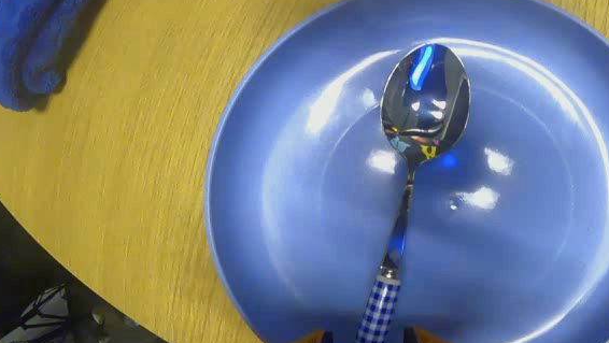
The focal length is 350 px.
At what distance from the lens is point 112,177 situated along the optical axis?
19.1cm

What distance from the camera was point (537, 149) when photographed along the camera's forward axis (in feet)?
0.39

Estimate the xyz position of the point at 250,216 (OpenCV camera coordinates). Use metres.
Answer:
(-0.022, 0.020, 0.140)

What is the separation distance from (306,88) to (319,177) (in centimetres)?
4.2

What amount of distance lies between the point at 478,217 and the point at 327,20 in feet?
0.35

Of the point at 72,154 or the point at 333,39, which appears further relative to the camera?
the point at 72,154

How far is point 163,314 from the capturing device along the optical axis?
0.18 meters

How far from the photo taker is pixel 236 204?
137 mm

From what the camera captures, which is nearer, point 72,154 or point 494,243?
point 494,243

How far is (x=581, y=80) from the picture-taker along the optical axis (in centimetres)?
10.5

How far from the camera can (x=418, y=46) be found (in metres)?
0.13

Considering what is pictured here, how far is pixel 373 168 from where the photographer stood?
13.9 cm

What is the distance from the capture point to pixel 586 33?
91 millimetres

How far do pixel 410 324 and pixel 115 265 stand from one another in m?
0.18

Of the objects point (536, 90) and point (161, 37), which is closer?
point (536, 90)

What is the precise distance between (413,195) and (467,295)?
0.06 m

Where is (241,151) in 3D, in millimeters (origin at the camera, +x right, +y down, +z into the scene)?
(-25, -9, 136)
